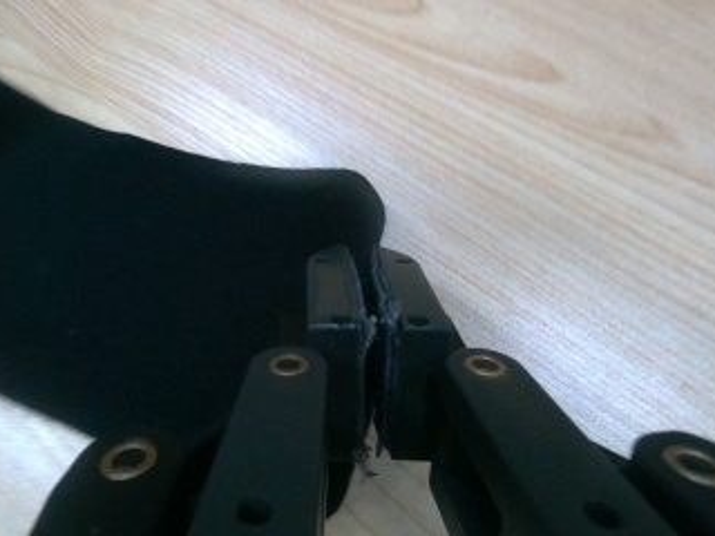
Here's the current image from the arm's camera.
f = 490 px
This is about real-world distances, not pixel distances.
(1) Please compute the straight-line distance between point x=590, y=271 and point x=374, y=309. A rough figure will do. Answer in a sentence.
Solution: In the real scene, point x=590, y=271 and point x=374, y=309 are separated by 7 centimeters, point to point.
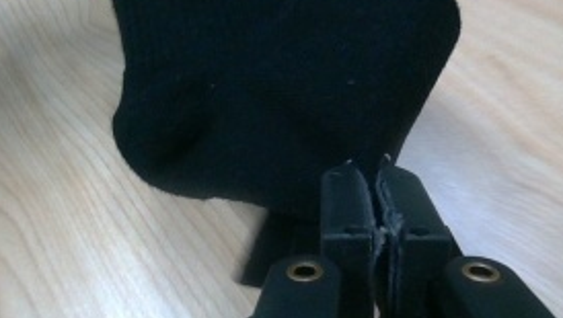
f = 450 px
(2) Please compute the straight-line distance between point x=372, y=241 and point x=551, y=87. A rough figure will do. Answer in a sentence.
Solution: In the real scene, point x=372, y=241 and point x=551, y=87 are separated by 15 centimeters, point to point.
